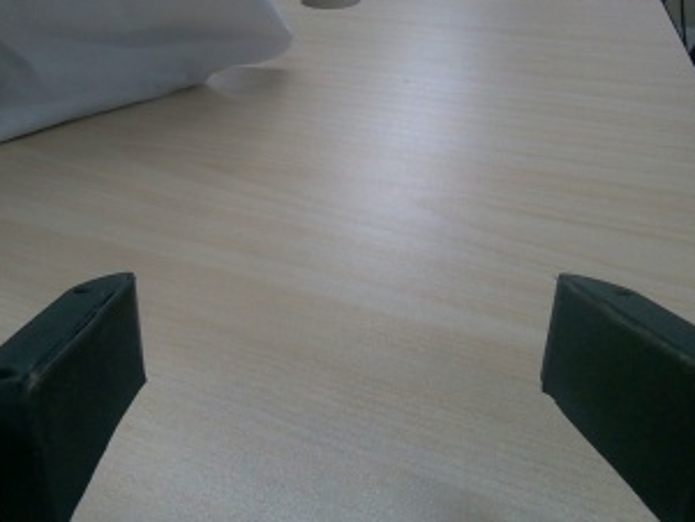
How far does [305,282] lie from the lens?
17.5 cm

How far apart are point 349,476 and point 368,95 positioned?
0.22 meters

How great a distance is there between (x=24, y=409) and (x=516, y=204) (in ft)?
0.63

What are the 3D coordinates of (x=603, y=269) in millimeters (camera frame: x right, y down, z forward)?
(89, 3, 186)

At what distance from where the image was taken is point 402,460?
0.13 m

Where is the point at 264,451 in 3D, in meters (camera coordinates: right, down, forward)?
(-0.022, 0.050, 0.130)

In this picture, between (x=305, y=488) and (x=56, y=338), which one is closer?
(x=56, y=338)

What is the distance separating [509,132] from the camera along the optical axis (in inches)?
10.08

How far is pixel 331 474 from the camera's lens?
126 mm

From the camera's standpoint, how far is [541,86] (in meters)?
0.30

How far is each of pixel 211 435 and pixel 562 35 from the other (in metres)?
0.35

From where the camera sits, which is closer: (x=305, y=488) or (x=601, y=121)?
(x=305, y=488)

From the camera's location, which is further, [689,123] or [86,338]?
[689,123]

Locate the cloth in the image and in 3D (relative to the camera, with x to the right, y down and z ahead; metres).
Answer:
(38, 65), at (-0.162, -0.103, 0.247)

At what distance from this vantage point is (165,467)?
0.12 m

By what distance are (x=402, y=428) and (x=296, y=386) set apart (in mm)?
32

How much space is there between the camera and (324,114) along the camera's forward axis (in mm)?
267

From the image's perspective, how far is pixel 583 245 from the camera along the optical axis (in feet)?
0.64
